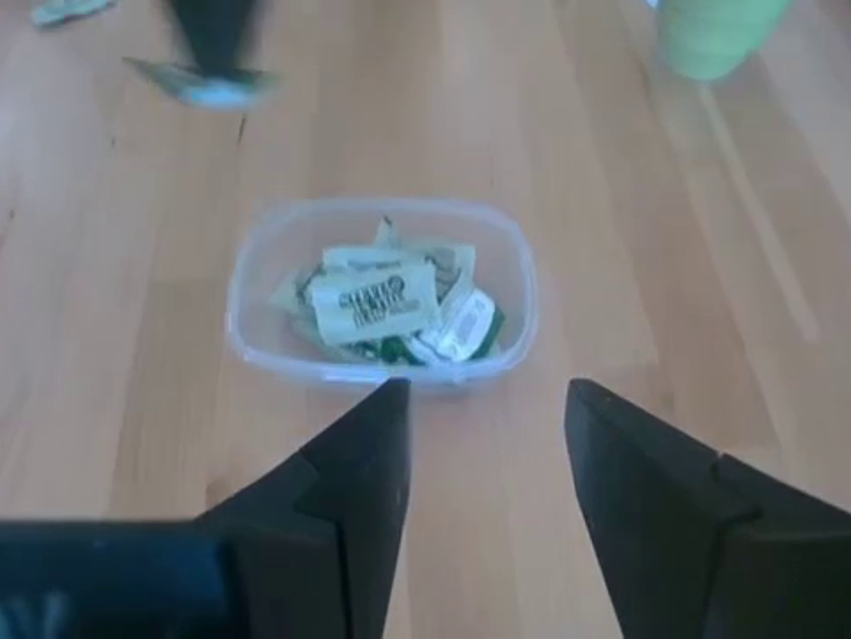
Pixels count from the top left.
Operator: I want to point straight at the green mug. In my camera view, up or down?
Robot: up
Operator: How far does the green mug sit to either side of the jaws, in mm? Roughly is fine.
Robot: right: 171 millimeters
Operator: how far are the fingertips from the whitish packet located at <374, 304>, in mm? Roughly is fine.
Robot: about 176 millimeters
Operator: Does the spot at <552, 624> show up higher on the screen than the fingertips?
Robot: no
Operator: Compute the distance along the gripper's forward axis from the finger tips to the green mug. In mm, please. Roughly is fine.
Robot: about 320 millimeters
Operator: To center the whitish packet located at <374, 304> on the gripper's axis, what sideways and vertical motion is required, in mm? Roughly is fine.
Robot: left: 38 millimeters, down: 36 millimeters
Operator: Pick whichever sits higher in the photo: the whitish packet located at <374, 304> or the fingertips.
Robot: the whitish packet located at <374, 304>
